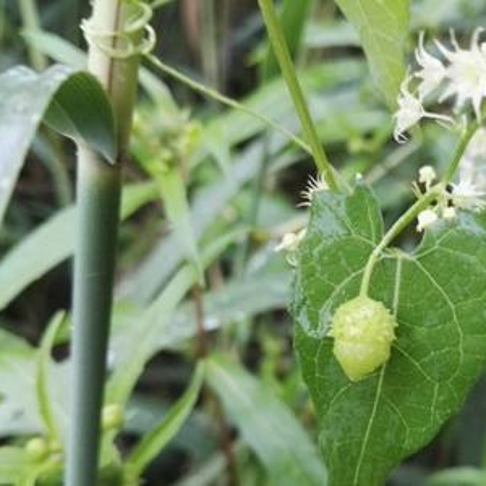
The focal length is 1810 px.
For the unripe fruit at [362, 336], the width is 11 mm.
